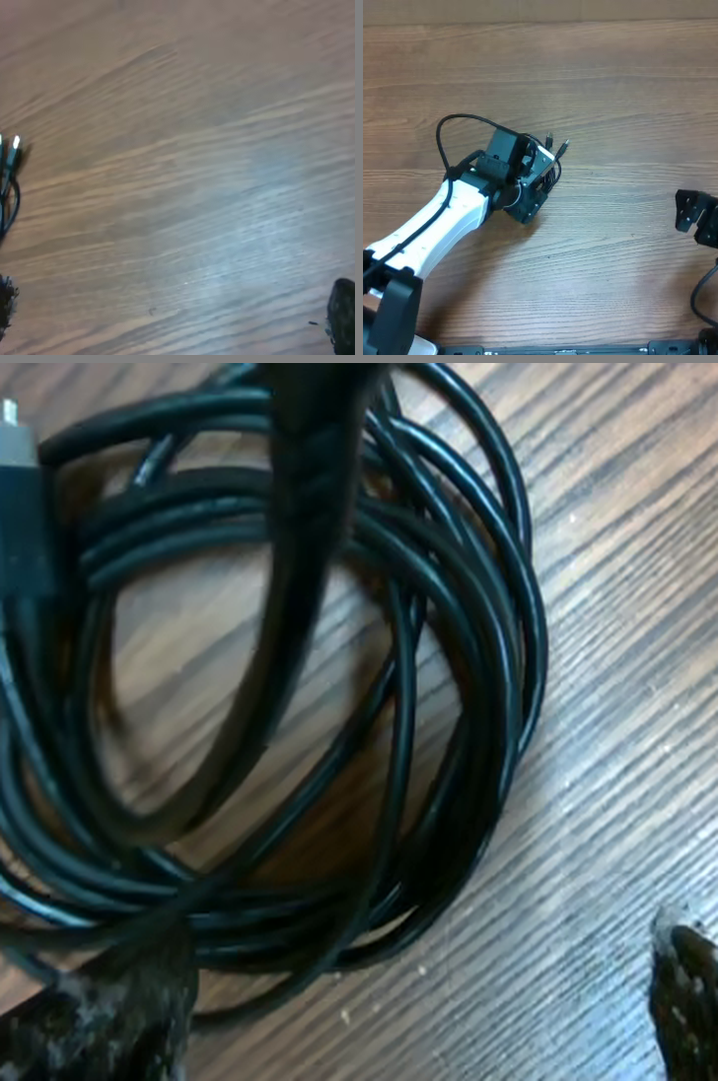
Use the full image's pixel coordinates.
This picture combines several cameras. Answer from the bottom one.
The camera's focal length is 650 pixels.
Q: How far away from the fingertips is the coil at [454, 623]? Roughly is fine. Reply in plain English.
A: About 64 mm straight-line.
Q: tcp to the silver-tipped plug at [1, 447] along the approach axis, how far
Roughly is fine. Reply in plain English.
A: The silver-tipped plug at [1, 447] is 46 mm ahead.
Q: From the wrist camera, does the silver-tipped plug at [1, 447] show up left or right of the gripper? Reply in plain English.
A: Looks like left.
